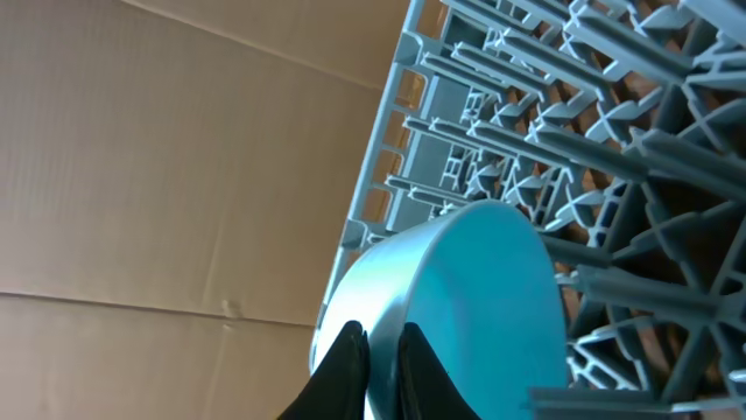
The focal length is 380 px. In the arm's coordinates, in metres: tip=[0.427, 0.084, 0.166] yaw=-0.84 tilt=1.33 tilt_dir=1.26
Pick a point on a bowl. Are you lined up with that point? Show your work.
Bowl: pixel (478, 293)
Spot straight below the gripper: (722, 383)
Gap right in the image ≈ -0.028 m
Gap up in the image ≈ 0.032 m
Image right, in the arm's axes = (cos(yaw), sin(yaw)) = (cos(-0.84), sin(-0.84)) = (0.667, -0.745)
Image up, in the arm's axes = (-sin(yaw), cos(yaw)) = (0.745, 0.667)
Move = gap right · image right + gap up · image up = -0.028 · (0.667, -0.745) + 0.032 · (0.745, 0.667) = (0.005, 0.042) m
Goal = tip + move = (0.427, 0.084) + (0.005, 0.042) = (0.432, 0.126) m
Length of the move = √(0.005² + 0.042²) = 0.042 m
Lined up (within 0.02 m)? 0.042 ≥ 0.02, so no
